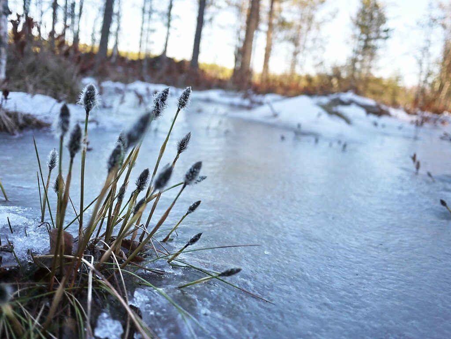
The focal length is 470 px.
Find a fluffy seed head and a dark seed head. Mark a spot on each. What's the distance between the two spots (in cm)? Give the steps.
Fluffy seed head: pixel (75, 141), depth ≈ 24.7 cm
Dark seed head: pixel (138, 130), depth ≈ 23.7 cm
Offset in the image plane ≈ 3.5 cm
Depth offset = 24.7 - 23.7 = 1.0 cm
Straight-line distance = sqrt(offset in the image plane^2 + depth offset^2) = sqrt(3.5^2 + 1.0^2) = 3.6 cm
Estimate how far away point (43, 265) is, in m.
0.316
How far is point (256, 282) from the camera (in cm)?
36.5
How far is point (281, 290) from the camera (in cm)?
35.6
